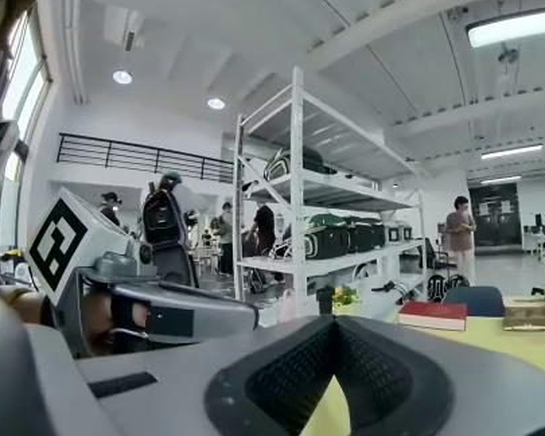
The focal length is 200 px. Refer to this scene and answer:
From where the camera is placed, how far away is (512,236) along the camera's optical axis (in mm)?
2953

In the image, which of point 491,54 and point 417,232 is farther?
point 417,232

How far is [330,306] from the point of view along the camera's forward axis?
3.331 ft

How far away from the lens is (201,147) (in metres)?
7.079

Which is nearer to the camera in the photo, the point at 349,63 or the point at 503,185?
the point at 349,63

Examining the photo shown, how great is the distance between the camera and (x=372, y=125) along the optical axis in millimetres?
2442

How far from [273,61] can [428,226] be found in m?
5.778

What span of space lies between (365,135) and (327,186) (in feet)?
2.024

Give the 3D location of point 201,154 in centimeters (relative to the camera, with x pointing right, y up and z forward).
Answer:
(-253.2, 217.7, 707.4)

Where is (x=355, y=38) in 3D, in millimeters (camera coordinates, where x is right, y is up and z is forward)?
(577, 1497, 1243)

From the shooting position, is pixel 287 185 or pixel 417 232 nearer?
pixel 287 185

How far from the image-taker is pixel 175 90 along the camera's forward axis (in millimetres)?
5012

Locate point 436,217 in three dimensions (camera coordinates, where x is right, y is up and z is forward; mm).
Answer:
(4658, 20, 4571)

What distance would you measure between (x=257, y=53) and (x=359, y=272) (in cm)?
277.5

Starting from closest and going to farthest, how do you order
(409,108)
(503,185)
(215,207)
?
(409,108) < (503,185) < (215,207)

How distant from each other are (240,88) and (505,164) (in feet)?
24.371

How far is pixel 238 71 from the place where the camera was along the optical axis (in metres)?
3.969

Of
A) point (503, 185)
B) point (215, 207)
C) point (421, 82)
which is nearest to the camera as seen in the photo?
point (421, 82)

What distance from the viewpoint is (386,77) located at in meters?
1.794

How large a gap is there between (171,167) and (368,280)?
673.2cm

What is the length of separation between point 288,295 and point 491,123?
4.105 metres

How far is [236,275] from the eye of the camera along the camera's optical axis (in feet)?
4.162

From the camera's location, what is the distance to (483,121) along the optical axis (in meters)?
1.955
